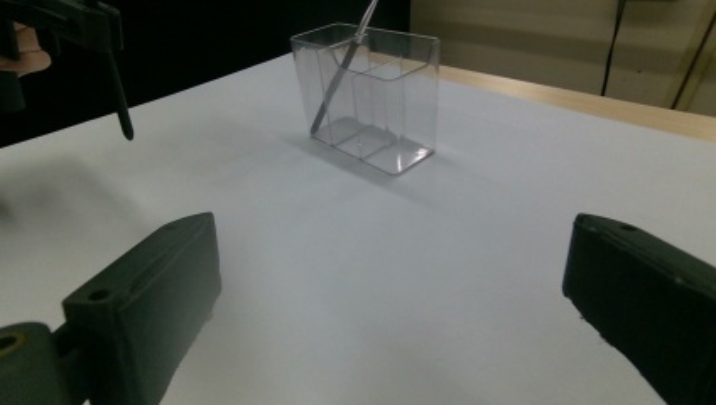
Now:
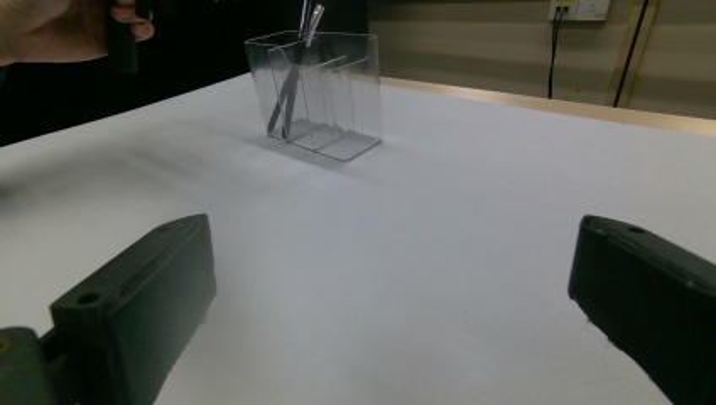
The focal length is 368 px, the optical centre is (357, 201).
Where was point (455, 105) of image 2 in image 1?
[514, 107]
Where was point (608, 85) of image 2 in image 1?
[677, 66]
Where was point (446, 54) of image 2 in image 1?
[493, 27]
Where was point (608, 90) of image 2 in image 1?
[676, 72]
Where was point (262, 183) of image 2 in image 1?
[305, 196]
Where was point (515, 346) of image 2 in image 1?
out of view
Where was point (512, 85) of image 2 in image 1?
[564, 63]
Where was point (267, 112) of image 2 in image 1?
[311, 111]
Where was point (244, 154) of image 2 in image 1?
[285, 157]
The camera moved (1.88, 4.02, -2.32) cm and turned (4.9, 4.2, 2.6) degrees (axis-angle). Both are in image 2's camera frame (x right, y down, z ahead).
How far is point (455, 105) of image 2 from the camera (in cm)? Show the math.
Match in image 1: (514, 107)
Lens distortion: small
With the camera's turn undone = (514, 107) rotated by (-4.9, -4.2, -2.6) degrees = (477, 136)
Shift in y = 136 - 105 = 31 px
Pixels from centre = 136 - 201 = -65 px
Depth = (focal length * move down - pixels from centre * move ahead) / shift = (368 * 4.02 - (-65) * (-2.32)) / 31 = (1479.36 - 150.8) / 31 = 1328.56 / 31 = 42.9 cm
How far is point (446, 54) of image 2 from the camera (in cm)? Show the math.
Match in image 1: (493, 27)
Lens distortion: small
With the camera's turn undone = (493, 27) rotated by (-4.9, -4.2, -2.6) degrees = (452, 63)
Shift in y = 63 - 54 = 9 px, too small to triangulate
Depth by eye: about 153.2 cm
